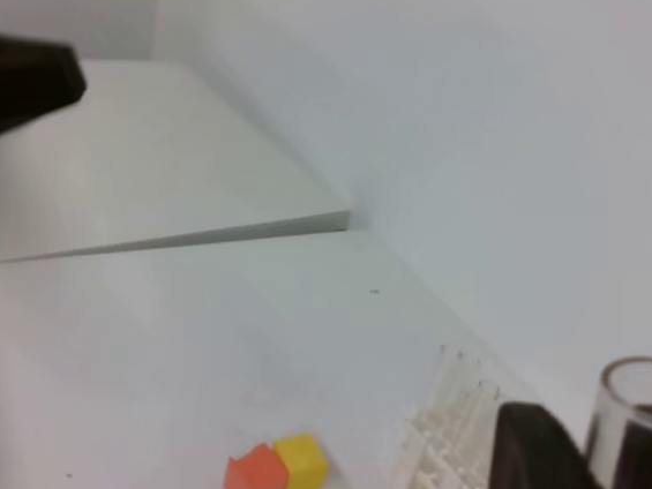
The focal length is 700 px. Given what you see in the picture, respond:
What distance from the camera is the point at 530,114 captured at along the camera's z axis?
51.7 cm

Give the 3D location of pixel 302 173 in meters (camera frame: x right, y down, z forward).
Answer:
(-0.024, -0.075, 0.744)

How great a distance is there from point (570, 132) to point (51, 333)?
37.6 centimetres

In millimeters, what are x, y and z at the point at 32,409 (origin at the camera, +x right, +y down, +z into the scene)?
(-172, 97, 406)

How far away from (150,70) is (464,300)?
51.9 centimetres

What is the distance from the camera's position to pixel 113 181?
640 millimetres

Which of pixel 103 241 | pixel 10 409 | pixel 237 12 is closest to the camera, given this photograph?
pixel 10 409

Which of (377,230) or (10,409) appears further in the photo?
(377,230)

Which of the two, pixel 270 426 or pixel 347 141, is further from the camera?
pixel 347 141

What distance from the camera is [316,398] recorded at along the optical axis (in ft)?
1.538

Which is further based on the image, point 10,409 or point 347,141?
point 347,141

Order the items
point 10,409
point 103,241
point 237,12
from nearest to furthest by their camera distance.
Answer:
point 10,409, point 103,241, point 237,12

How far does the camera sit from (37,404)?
16.14 inches

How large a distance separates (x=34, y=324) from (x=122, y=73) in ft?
1.558

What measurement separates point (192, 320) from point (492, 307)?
0.782 feet

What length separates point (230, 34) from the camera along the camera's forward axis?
0.894m

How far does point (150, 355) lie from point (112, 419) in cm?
6.0

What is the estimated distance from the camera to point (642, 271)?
0.464 meters

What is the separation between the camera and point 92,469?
1.250 ft

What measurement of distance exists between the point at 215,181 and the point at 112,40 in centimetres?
48.5

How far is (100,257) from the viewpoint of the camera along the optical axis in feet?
1.780

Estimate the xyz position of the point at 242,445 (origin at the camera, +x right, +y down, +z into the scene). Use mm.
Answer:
(-50, 122, 421)

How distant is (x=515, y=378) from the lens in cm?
54.4
